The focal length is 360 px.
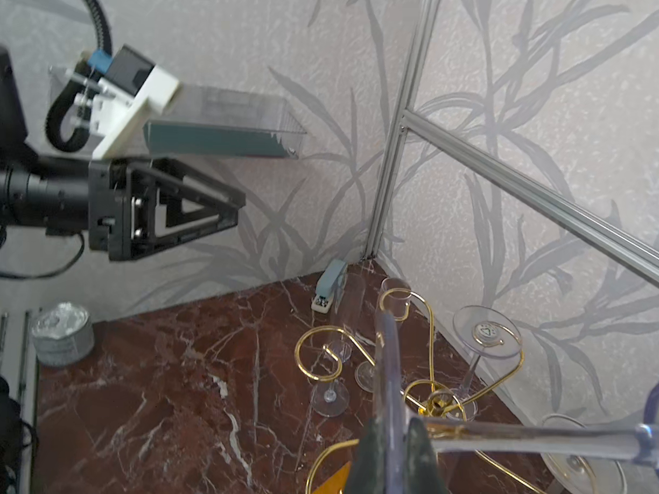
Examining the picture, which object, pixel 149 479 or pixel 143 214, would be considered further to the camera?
pixel 149 479

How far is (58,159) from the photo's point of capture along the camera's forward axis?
1.068ft

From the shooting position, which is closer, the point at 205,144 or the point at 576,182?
the point at 576,182

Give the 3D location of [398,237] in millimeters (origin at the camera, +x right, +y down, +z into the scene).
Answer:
(196, -26, 990)

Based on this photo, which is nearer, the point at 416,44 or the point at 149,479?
the point at 149,479

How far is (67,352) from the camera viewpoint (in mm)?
671

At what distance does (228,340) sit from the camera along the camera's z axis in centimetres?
75.8

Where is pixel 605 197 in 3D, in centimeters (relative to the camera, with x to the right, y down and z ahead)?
(44.4, -7.4, 51.7)

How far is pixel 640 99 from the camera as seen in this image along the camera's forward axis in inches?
17.84

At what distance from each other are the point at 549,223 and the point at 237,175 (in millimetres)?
626

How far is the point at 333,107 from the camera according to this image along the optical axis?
31.83 inches

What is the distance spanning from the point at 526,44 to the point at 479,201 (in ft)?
0.959

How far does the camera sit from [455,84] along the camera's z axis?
0.744 m

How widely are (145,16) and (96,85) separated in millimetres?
361

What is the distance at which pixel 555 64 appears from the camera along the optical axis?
55.2 centimetres

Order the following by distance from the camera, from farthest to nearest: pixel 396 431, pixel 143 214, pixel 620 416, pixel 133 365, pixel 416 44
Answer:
pixel 416 44 > pixel 133 365 > pixel 620 416 > pixel 143 214 > pixel 396 431

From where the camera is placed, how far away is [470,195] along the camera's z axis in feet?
2.476

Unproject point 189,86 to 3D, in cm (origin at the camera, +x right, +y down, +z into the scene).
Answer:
(-23.7, -26.4, 66.7)

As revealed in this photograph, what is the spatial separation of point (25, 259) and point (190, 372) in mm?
330

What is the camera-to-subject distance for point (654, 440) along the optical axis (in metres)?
0.106

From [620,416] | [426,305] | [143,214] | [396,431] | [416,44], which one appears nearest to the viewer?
[396,431]

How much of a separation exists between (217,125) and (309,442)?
551 millimetres

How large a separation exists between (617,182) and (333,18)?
587 millimetres
